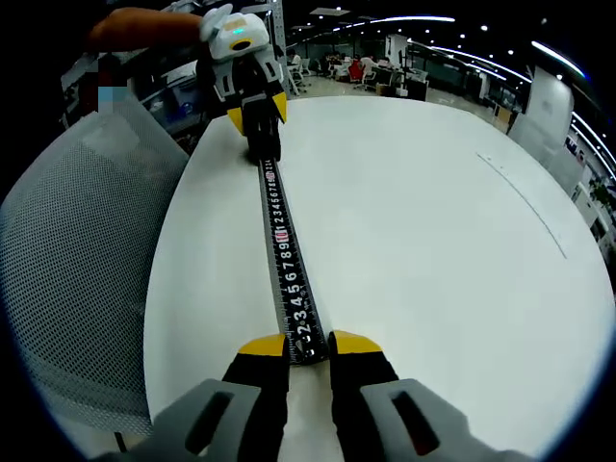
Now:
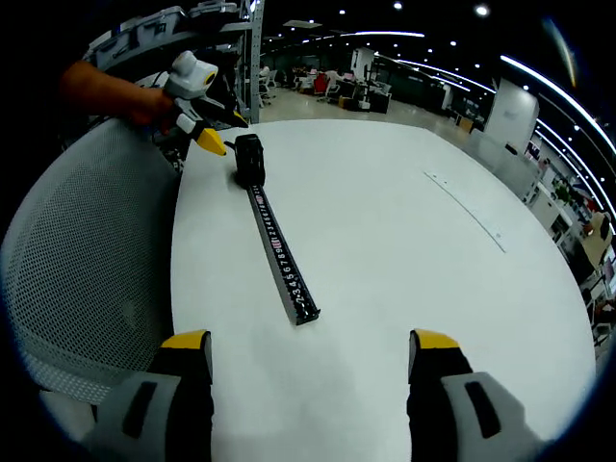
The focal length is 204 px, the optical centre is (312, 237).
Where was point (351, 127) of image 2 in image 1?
[390, 104]
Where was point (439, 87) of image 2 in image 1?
[475, 75]
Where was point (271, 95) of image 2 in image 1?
[307, 83]
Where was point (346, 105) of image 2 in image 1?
[383, 92]
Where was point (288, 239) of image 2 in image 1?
[302, 229]
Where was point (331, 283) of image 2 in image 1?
[359, 301]
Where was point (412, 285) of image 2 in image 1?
[474, 305]
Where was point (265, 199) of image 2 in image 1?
[277, 176]
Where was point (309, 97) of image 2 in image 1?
[345, 85]
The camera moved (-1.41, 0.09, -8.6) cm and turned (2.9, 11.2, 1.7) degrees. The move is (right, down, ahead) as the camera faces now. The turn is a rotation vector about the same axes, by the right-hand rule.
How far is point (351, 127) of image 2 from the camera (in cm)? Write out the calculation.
Match in image 1: (390, 104)
Lens distortion: too large to triangulate
Estimated depth ≈ 65.8 cm
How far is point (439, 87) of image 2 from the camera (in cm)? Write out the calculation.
Match in image 1: (475, 75)
Lens distortion: too large to triangulate
Estimated depth ≈ 402.0 cm
